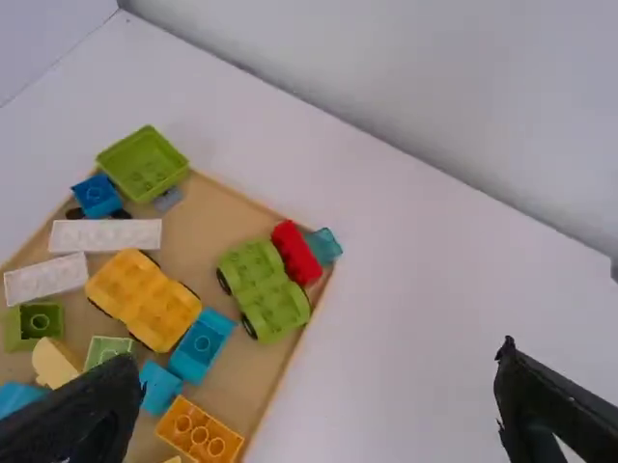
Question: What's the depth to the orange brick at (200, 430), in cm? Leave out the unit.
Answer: 30

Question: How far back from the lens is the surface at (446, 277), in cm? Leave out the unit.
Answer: 43

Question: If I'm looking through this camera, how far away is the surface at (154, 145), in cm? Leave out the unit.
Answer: 38

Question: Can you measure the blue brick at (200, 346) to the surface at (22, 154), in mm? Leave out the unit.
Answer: 285

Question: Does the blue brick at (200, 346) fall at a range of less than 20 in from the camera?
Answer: Yep.

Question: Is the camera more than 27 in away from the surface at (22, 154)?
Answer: Nope.

